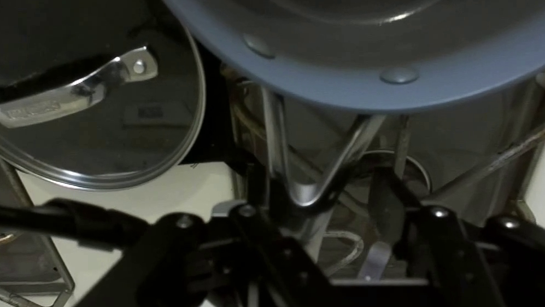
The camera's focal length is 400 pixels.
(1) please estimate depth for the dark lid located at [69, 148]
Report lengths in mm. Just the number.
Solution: 282
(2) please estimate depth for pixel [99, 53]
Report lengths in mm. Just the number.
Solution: 238
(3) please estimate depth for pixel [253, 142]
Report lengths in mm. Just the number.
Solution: 280
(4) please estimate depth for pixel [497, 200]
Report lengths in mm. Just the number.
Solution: 303
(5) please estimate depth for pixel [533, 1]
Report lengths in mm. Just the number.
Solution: 154
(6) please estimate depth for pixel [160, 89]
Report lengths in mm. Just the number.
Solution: 251
